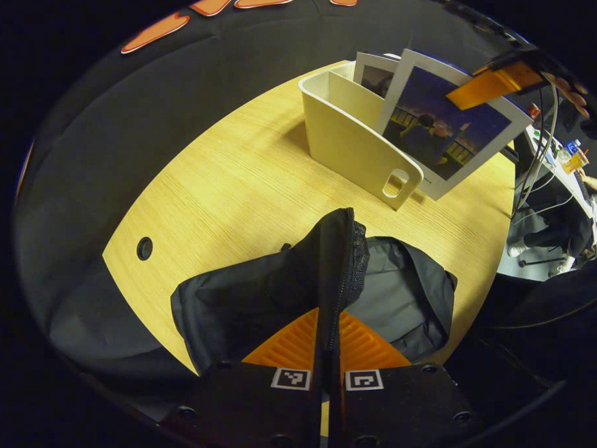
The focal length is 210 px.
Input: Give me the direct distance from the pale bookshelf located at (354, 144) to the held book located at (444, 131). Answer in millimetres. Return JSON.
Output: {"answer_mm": 139}
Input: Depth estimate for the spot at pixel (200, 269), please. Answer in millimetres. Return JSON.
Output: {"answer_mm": 367}
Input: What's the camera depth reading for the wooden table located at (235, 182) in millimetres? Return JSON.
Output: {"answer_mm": 431}
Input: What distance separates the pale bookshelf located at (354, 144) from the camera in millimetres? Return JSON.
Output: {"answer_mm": 290}
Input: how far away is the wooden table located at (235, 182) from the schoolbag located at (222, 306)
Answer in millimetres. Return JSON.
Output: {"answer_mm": 285}
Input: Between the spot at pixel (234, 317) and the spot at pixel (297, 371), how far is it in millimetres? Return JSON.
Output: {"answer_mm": 252}
